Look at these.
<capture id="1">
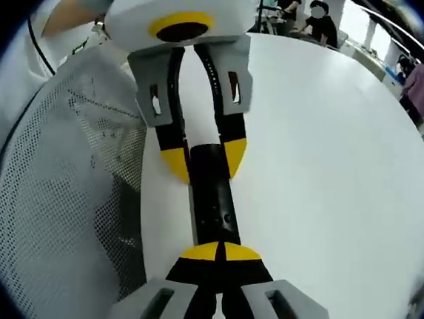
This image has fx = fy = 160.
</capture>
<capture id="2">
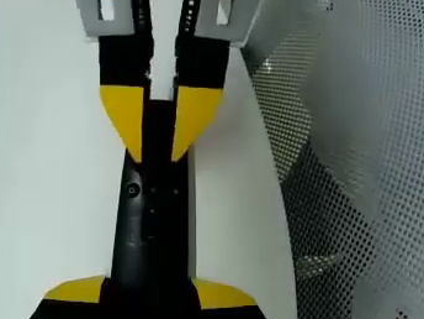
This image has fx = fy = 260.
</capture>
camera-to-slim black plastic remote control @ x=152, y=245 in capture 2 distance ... 0.135 metres
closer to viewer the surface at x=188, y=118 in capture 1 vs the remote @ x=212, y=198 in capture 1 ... The remote @ x=212, y=198 in capture 1
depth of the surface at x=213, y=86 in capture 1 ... 0.122 metres
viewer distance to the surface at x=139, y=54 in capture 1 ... 0.091 metres
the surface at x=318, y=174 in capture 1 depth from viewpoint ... 0.164 metres
